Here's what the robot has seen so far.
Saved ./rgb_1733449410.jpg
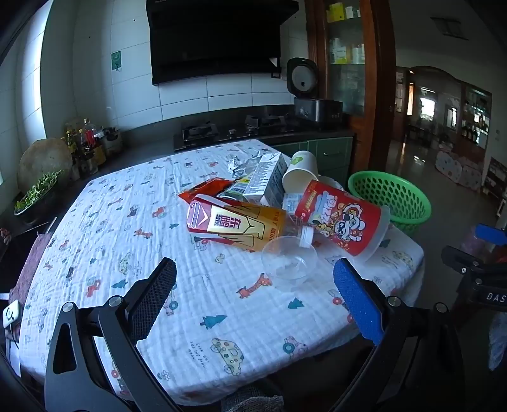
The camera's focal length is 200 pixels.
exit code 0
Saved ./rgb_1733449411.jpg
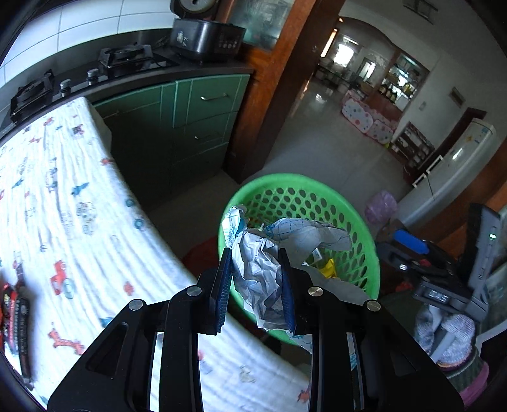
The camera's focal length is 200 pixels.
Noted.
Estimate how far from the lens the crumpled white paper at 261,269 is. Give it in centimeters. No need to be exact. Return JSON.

{"estimate_cm": 10}

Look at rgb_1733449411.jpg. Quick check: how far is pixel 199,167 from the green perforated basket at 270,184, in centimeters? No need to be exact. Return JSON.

{"estimate_cm": 85}

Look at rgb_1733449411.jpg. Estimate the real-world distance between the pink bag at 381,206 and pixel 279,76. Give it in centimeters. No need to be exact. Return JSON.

{"estimate_cm": 138}

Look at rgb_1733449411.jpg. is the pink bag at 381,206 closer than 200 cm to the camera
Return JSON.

{"estimate": true}

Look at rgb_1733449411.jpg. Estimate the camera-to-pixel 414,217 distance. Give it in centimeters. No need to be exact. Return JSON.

{"estimate_cm": 125}

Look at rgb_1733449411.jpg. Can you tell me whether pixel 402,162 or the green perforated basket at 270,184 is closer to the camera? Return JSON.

{"estimate": "green perforated basket at 270,184"}

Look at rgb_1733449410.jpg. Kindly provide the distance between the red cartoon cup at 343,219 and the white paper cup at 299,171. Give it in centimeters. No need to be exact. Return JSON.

{"estimate_cm": 13}

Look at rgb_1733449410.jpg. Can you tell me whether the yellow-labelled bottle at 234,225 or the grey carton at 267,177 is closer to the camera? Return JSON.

{"estimate": "yellow-labelled bottle"}

